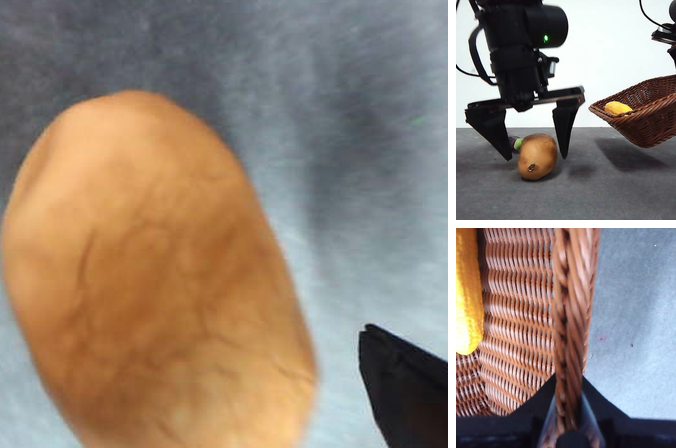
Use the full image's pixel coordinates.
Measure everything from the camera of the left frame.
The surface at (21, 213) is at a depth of 11cm.
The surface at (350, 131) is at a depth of 17cm.
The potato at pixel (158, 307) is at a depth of 11cm.
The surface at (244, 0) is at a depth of 16cm.
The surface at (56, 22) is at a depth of 15cm.
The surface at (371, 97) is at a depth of 17cm.
